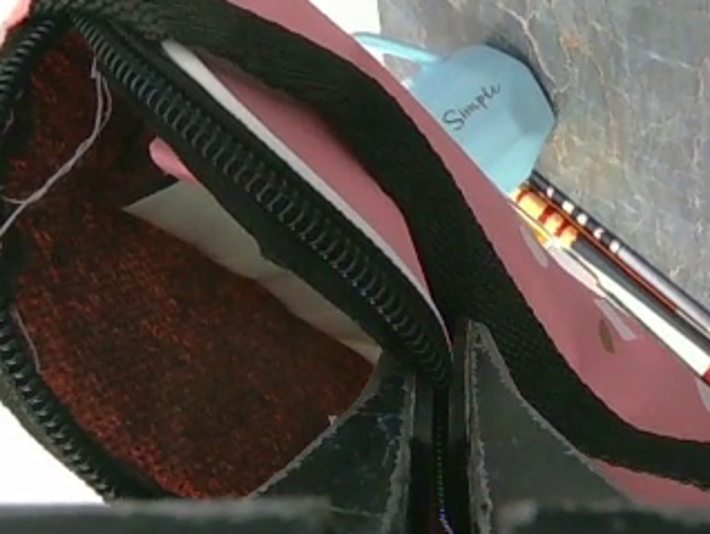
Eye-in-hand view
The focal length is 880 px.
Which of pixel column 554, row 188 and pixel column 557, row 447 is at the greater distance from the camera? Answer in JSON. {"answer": "pixel column 554, row 188"}
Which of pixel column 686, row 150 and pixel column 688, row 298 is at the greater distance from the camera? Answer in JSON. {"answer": "pixel column 688, row 298"}
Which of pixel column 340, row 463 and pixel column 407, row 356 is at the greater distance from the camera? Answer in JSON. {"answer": "pixel column 407, row 356"}
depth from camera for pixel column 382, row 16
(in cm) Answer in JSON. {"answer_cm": 50.5}
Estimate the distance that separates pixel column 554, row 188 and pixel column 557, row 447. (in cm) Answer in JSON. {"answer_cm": 40.9}
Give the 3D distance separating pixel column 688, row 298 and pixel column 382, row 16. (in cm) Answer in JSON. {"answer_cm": 23.6}
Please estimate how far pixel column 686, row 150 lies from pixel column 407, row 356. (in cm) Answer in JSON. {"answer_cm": 29.2}
